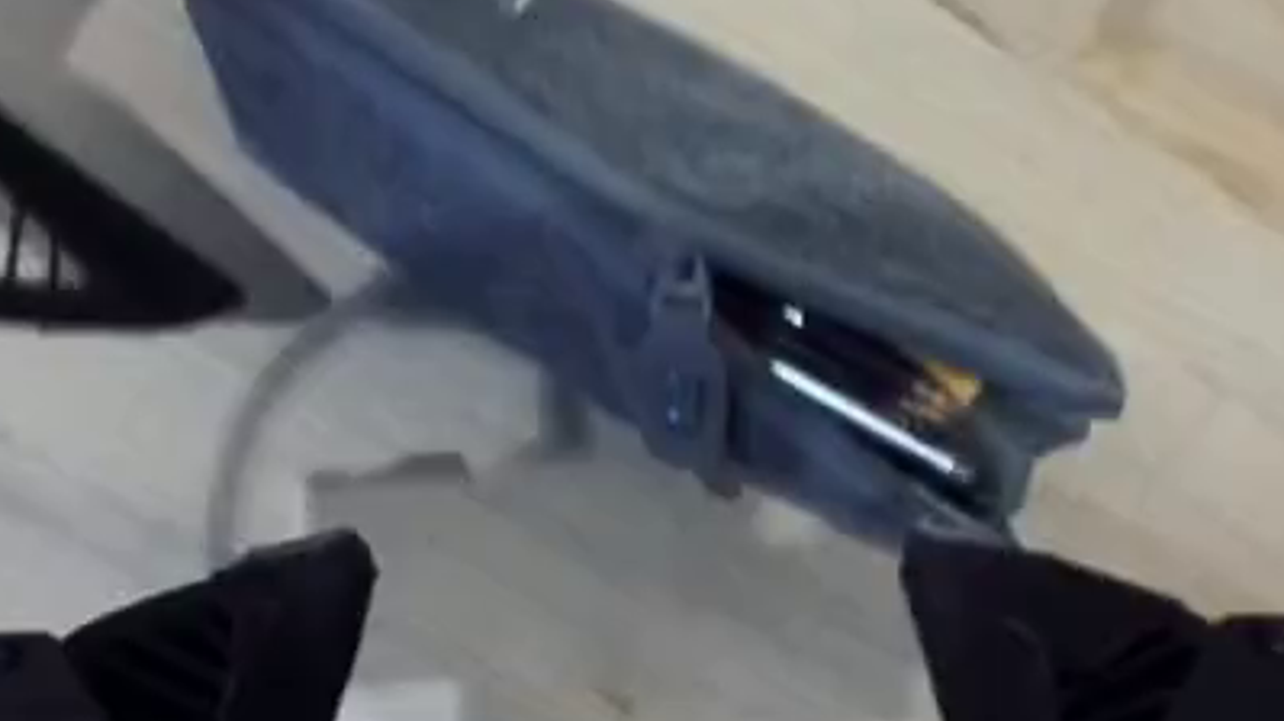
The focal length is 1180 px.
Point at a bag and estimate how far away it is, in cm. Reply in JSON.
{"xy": [587, 143], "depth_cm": 22.2}
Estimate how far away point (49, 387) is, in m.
0.309
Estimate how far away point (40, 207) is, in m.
0.217
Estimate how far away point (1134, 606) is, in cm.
15.3
